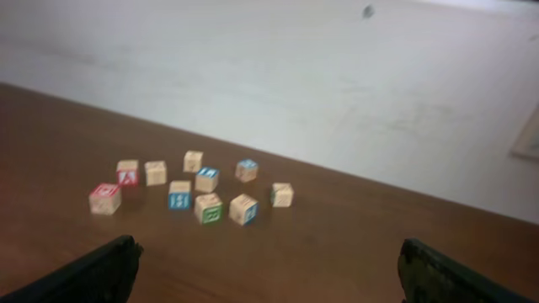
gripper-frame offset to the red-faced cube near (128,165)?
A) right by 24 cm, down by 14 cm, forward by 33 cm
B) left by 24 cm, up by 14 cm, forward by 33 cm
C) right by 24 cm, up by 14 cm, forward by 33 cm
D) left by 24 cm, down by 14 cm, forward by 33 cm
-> D
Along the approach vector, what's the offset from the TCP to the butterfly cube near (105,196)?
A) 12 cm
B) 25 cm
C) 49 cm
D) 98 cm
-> B
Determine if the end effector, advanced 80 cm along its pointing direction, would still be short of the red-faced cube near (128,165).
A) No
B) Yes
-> A
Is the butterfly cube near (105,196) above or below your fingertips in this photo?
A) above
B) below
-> A
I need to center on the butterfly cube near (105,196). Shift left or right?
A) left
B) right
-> A
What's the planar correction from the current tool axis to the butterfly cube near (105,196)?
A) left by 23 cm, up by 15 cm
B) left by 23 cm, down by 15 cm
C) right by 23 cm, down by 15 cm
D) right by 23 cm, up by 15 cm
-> B
